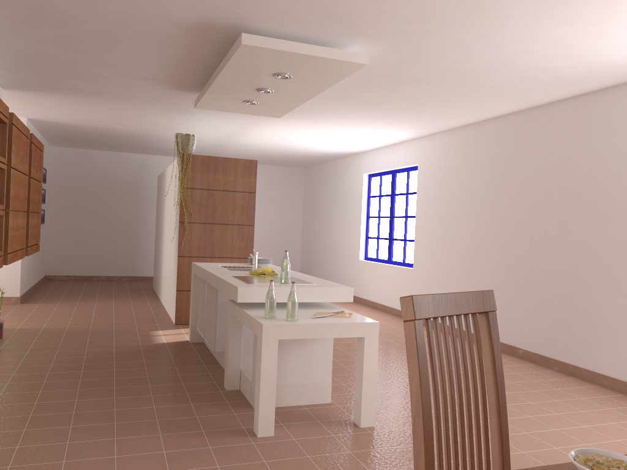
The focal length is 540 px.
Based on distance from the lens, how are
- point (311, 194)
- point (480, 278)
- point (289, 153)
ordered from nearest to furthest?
point (480, 278) → point (289, 153) → point (311, 194)

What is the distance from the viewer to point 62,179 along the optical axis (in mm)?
10163

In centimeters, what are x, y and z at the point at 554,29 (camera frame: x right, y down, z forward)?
(149, -127, 336)

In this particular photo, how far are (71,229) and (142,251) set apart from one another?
135cm

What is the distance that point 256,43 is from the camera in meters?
3.50

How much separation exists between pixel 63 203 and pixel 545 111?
8.52m

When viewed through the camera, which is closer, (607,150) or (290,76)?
(290,76)

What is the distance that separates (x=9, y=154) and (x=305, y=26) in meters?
2.55

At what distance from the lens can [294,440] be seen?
10.0ft

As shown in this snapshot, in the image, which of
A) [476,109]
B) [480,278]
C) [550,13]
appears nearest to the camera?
[550,13]

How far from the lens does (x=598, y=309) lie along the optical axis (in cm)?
458

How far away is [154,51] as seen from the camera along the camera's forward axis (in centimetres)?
415

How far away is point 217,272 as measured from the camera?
14.9 feet

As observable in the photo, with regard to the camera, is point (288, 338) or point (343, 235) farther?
point (343, 235)

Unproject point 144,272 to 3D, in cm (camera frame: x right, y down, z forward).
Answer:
(-334, 74, 1072)

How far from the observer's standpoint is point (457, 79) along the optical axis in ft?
14.8

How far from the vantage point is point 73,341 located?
17.2 feet

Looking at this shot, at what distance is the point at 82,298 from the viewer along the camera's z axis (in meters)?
8.03

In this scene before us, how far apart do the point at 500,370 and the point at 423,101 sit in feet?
14.2

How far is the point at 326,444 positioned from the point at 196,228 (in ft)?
12.7

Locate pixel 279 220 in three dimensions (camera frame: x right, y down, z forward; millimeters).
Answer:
(-729, -322, 11645)

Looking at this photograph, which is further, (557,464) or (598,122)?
(598,122)

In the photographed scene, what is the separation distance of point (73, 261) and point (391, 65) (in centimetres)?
814
